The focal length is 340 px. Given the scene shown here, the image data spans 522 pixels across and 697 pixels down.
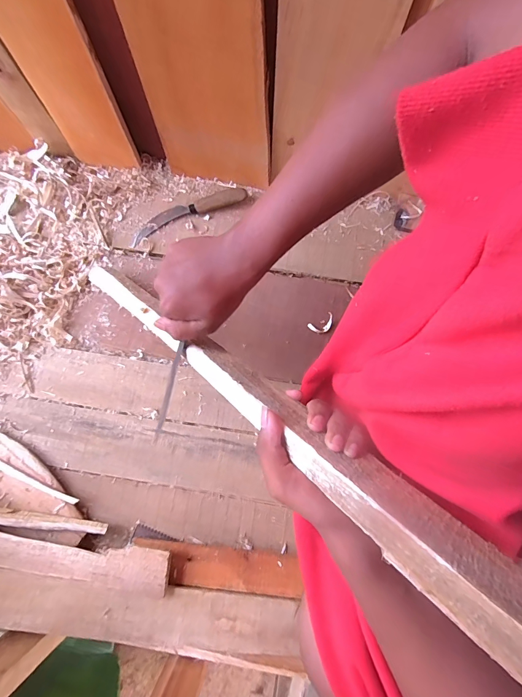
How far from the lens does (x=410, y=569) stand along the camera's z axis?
0.735ft

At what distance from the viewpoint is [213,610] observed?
0.421 meters

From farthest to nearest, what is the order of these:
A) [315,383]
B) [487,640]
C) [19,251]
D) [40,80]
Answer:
1. [19,251]
2. [40,80]
3. [315,383]
4. [487,640]

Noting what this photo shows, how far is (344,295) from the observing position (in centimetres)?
57.3

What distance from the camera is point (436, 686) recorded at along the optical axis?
25.7cm

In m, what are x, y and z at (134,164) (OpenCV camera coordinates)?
(-0.220, -0.319, 0.595)

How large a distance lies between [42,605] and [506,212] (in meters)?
0.585

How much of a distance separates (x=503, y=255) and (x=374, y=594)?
260 mm

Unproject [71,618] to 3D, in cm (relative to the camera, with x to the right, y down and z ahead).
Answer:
(-22.8, 32.5, 41.4)

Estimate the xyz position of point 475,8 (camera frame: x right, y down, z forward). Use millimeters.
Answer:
(150, -238, 241)

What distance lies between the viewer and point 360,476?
25.9 centimetres

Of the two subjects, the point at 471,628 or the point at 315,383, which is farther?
the point at 315,383

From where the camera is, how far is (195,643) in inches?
16.21

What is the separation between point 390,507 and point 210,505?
330mm

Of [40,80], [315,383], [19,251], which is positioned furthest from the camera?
[19,251]

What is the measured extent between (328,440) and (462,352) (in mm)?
138

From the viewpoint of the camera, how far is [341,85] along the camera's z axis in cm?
41.9

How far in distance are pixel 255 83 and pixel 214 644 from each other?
2.250 ft

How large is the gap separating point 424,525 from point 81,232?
0.629 meters

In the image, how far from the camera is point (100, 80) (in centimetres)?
46.3

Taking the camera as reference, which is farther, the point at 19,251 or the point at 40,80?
the point at 19,251

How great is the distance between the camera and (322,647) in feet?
1.061

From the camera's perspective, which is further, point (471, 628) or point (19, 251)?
point (19, 251)
